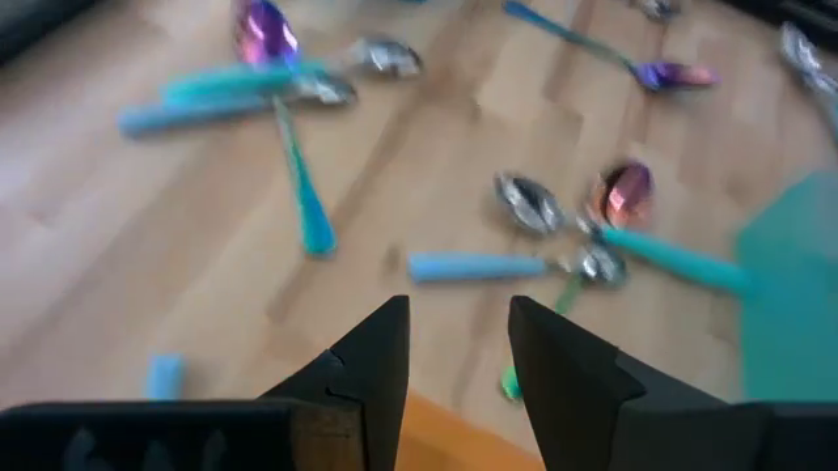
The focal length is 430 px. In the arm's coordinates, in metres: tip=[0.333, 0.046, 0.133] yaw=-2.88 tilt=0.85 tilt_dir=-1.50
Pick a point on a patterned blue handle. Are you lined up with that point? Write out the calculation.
Patterned blue handle: pixel (147, 119)
Going straight down, the gripper lands at: (388, 391)
Error right in the image ≈ -0.164 m
Error up in the image ≈ 0.160 m
Image right, in the arm's axes = (cos(yaw), sin(yaw)) = (cos(-2.88), sin(-2.88)) = (-0.966, -0.259)
Image up, in the arm's axes = (-sin(yaw), cos(yaw)) = (0.259, -0.966)
Move = error right × image right + error up × image up = -0.164 × (-0.966, -0.259) + 0.160 × (0.259, -0.966) = (0.200, -0.112) m
Target = tip + move = (0.333, 0.046) + (0.200, -0.112) = (0.533, -0.066) m
Distance to move = √(0.200² + (-0.112)²) = 0.229 m
Lined up (within 0.02 m)? 0.229 ≥ 0.02, so no
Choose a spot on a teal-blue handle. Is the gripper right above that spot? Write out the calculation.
Teal-blue handle: pixel (242, 79)
Going straight down, the gripper lands at: (388, 391)
Error right in the image ≈ -0.112 m
Error up in the image ≈ 0.201 m
Image right, in the arm's axes = (cos(yaw), sin(yaw)) = (cos(-2.88), sin(-2.88)) = (-0.966, -0.259)
Image up, in the arm's axes = (-sin(yaw), cos(yaw)) = (0.259, -0.966)
Move = error right × image right + error up × image up = -0.112 × (-0.966, -0.259) + 0.201 × (0.259, -0.966) = (0.160, -0.165) m
Target = tip + move = (0.333, 0.046) + (0.160, -0.165) = (0.493, -0.119) m
Distance to move = √(0.160² + (-0.165)²) = 0.230 m
Lined up (within 0.02 m)? 0.230 ≥ 0.02, so no
